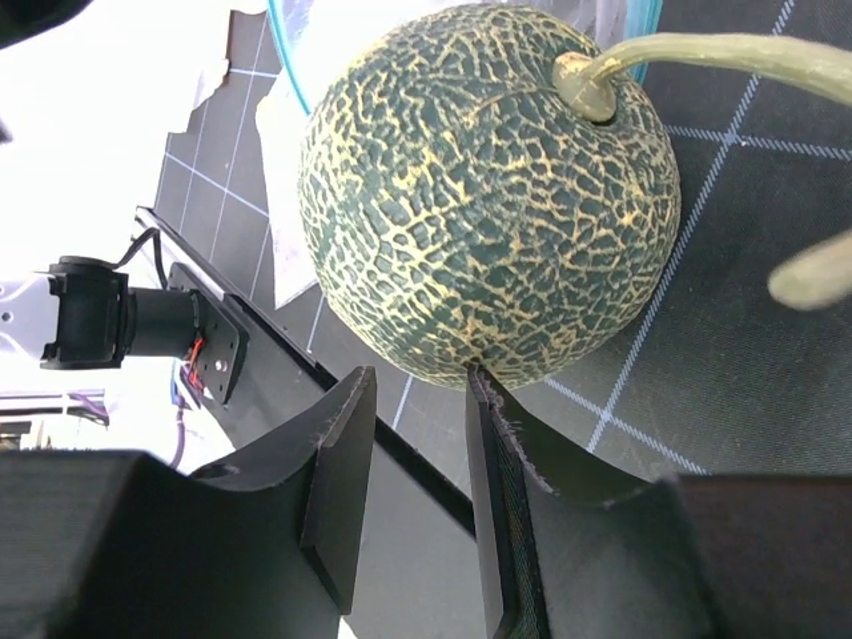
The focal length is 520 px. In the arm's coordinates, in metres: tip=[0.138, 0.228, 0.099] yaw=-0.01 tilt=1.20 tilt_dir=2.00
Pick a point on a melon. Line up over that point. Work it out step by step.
Melon: at (479, 200)
Going straight down, the gripper lands at: (443, 382)
Gap right in the image ≈ 0.035 m
Gap up in the image ≈ 0.041 m
Image right, in the arm's axes = (cos(yaw), sin(yaw)) = (cos(-0.01), sin(-0.01)) = (1.000, -0.010)
Image up, in the arm's axes = (-sin(yaw), cos(yaw)) = (0.010, 1.000)
Move = gap right * image right + gap up * image up = 0.035 * (1.000, -0.010) + 0.041 * (0.010, 1.000) = (0.035, 0.041) m
Target = tip + move = (0.138, 0.228) + (0.035, 0.041) = (0.173, 0.269) m
Length of the move = sqrt(0.035^2 + 0.041^2) = 0.054 m
Lined up before the move (within 0.02 m)? 0.054 >= 0.02, so no
